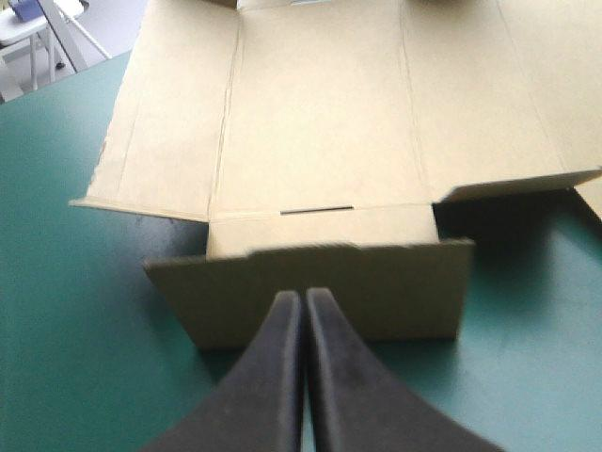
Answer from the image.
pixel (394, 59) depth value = 40 centimeters
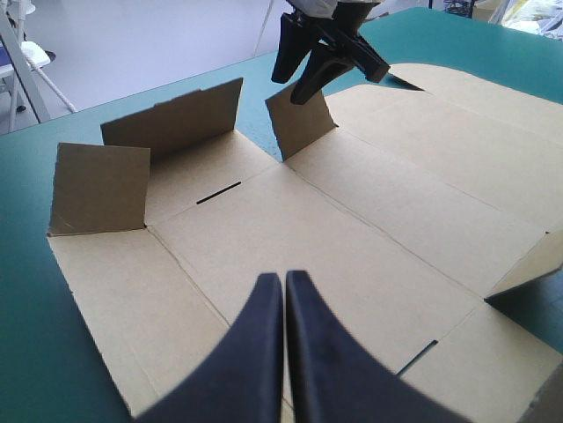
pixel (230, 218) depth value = 47 centimeters
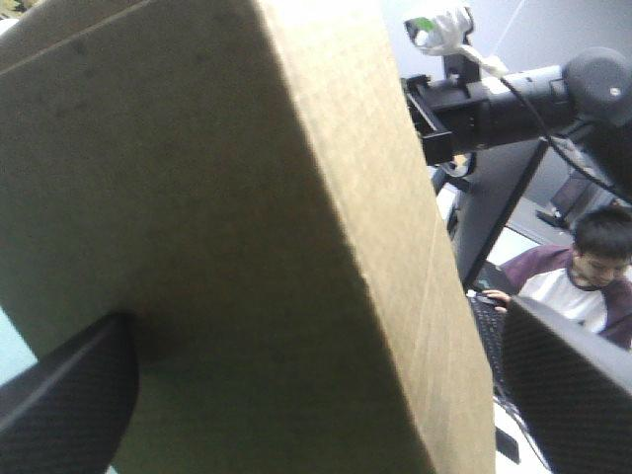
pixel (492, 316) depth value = 133 centimeters
